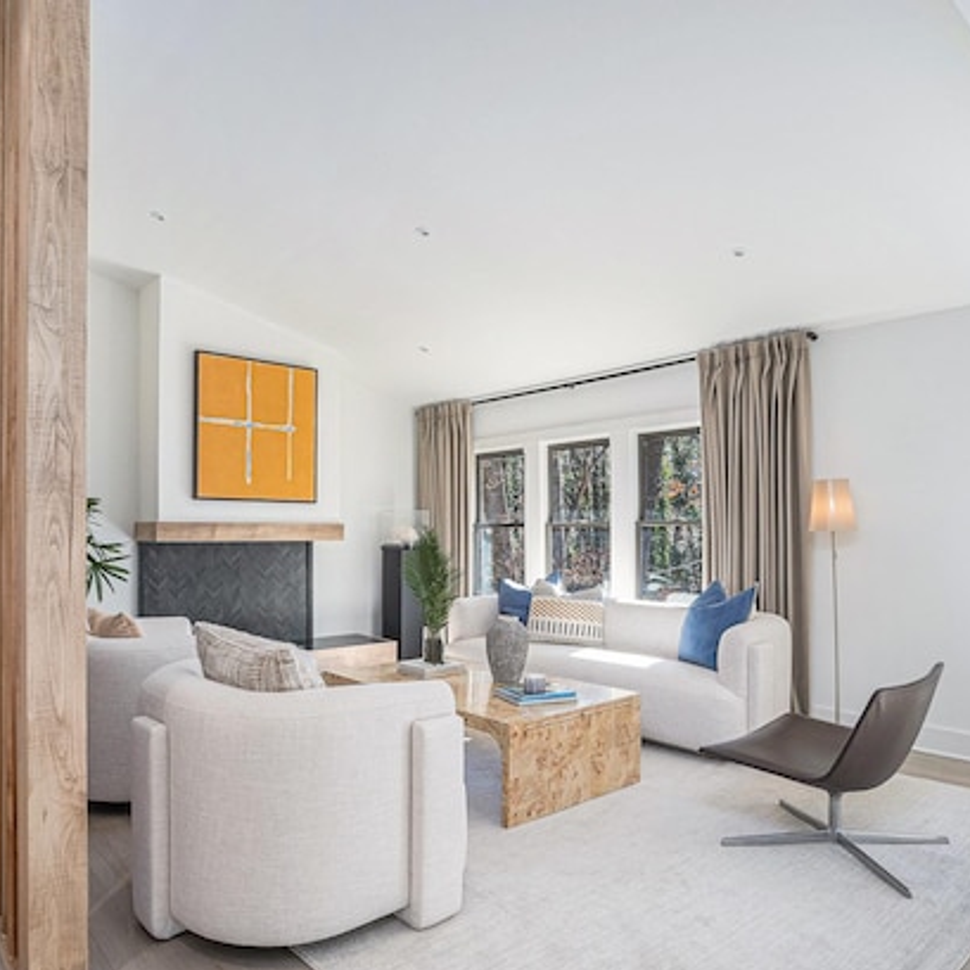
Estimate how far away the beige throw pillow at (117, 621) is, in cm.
344.5
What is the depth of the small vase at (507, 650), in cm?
377.5
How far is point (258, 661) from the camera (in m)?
2.309
